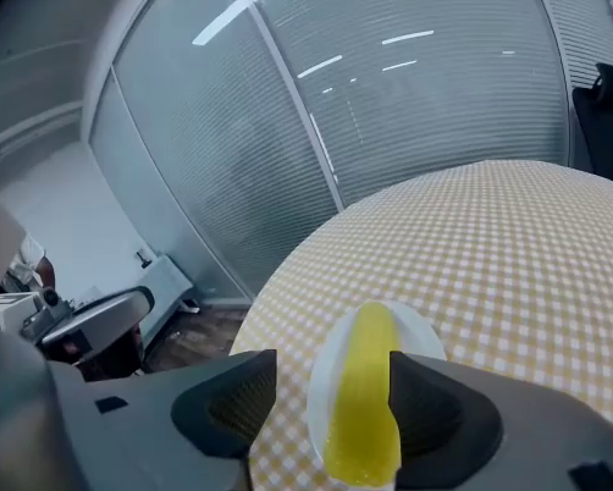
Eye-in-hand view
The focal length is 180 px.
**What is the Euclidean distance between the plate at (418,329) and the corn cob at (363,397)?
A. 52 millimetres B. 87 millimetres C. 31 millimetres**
B

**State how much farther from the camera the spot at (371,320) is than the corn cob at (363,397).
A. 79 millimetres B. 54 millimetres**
B

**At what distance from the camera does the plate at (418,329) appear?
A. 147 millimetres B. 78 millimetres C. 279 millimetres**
A

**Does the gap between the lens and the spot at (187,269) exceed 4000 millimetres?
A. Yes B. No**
B

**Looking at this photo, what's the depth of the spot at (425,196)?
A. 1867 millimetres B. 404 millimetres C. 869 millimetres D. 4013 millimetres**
B

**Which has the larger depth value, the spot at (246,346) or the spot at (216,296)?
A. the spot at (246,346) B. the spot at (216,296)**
B

